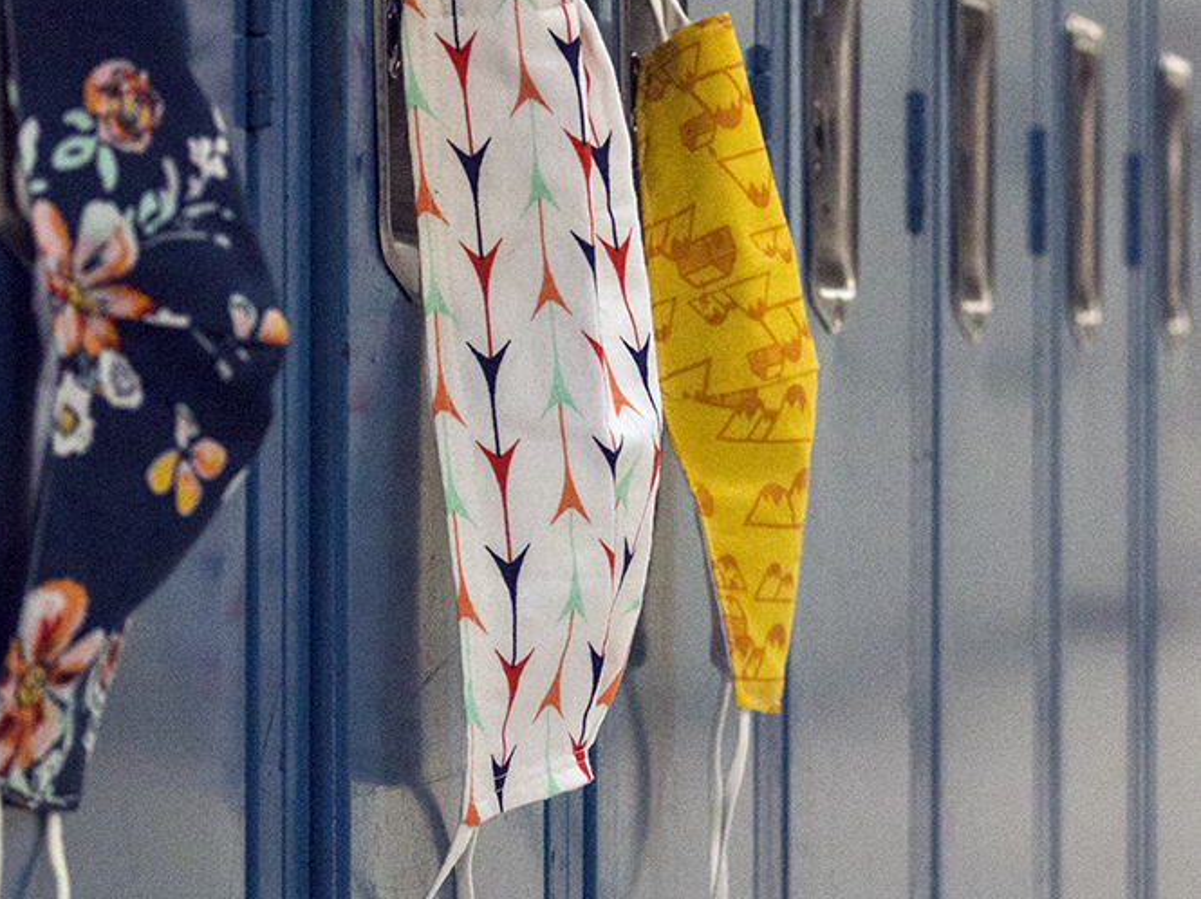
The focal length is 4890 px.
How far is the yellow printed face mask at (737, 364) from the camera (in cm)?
151.7
